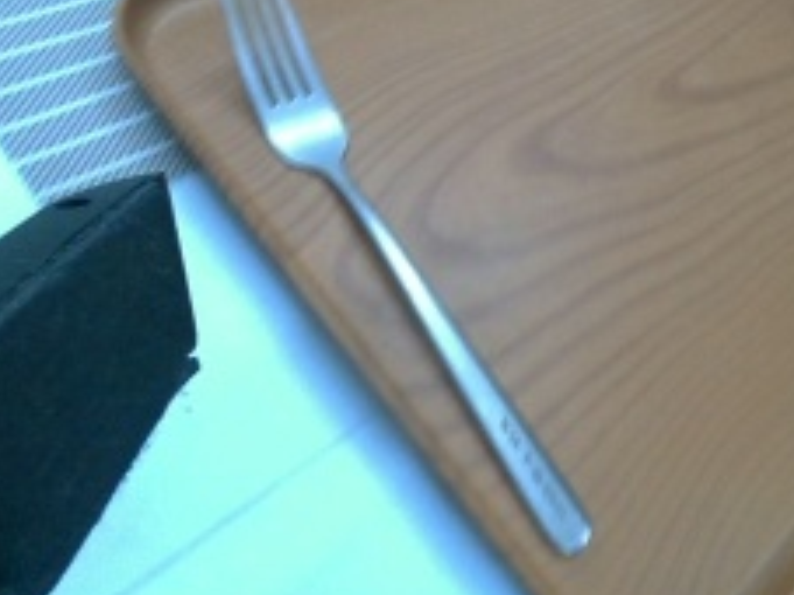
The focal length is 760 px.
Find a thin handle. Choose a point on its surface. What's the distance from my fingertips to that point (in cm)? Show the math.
Where the fingertips would meet: pixel (527, 247), depth ≈ 10.8 cm
Thin handle: pixel (550, 502), depth ≈ 19.9 cm
Forward = object depth − fingertip depth = 19.9 − 10.8 = 9.1 cm
Right of the fingertips ≈ 1.0 cm
Down from the fingertips ≈ 6.3 cm
Total distance = √(forward² + right² + down²) = √(9.1² + 1.0² + 6.3²) = 11.1 cm
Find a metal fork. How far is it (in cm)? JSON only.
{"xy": [299, 117], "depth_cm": 23.7}
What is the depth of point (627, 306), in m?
0.24
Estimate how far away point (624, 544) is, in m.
0.20
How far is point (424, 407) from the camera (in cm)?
20.4
